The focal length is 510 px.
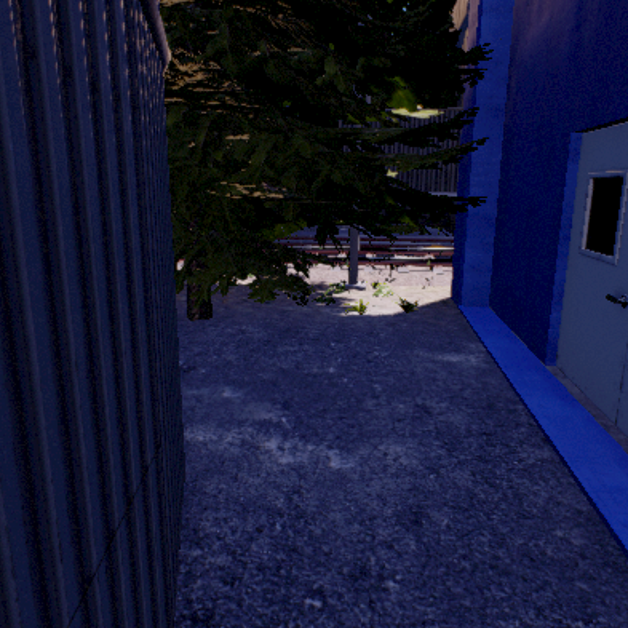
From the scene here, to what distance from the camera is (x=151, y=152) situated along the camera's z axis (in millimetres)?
2179

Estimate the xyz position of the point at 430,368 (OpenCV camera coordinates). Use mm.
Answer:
(1319, 616, 5897)

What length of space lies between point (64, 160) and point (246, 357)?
16.8 ft

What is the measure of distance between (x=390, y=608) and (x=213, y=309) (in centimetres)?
665

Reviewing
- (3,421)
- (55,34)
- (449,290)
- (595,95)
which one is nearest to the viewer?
(3,421)

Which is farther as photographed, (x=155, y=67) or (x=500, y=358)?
(x=500, y=358)

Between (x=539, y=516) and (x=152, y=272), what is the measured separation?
279cm

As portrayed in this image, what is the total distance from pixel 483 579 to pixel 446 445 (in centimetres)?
146

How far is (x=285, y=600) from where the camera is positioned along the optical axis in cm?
258

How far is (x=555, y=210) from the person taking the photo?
567cm

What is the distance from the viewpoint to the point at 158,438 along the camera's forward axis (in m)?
2.08

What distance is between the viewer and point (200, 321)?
783 cm

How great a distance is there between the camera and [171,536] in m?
2.46

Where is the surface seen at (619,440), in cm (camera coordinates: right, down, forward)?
(242, 100, 418)

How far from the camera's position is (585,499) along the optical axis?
3.46m

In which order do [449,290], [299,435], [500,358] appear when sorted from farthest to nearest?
[449,290] → [500,358] → [299,435]

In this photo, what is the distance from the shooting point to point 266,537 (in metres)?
3.03

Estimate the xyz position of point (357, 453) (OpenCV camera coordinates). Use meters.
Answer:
(0.33, 1.08, 4.01)

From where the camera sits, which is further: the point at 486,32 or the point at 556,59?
the point at 486,32

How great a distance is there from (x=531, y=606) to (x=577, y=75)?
483 centimetres

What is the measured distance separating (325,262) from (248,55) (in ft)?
11.8

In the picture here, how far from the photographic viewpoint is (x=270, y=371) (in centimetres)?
574

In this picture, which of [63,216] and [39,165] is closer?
[39,165]
